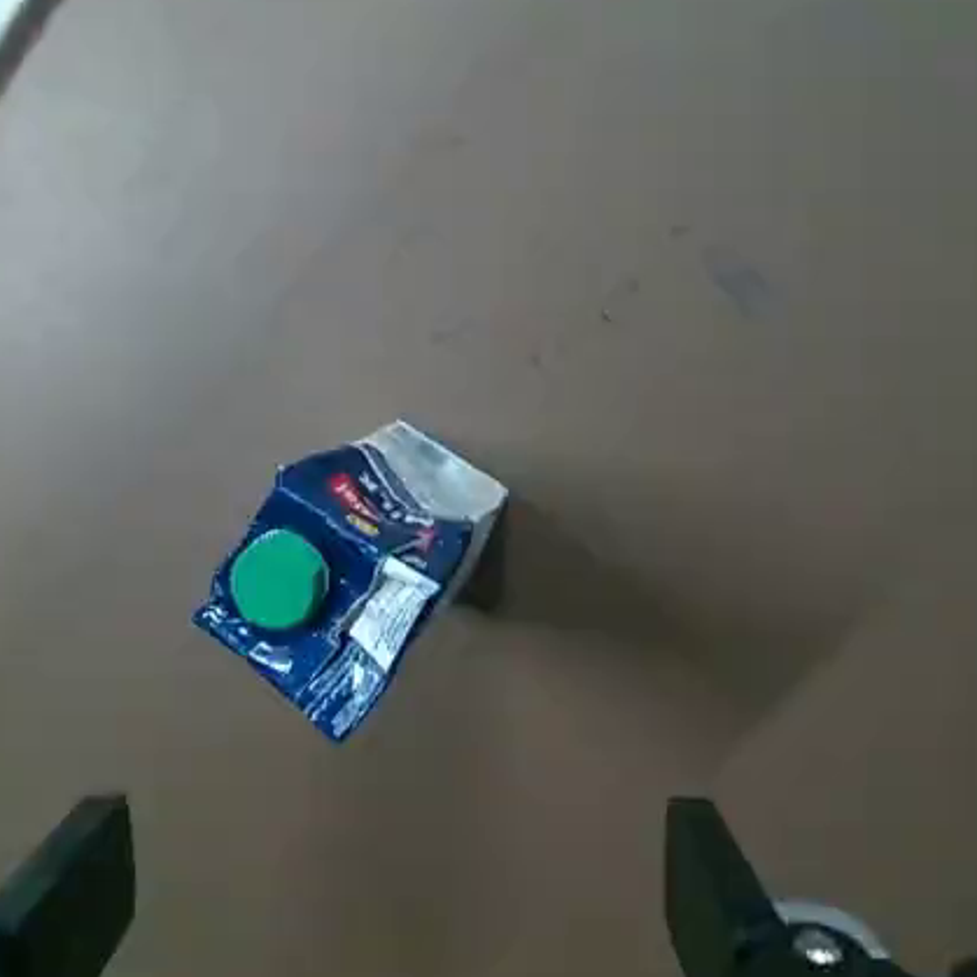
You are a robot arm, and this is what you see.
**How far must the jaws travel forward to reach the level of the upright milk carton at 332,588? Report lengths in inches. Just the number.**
6.2

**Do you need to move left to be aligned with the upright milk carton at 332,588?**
yes

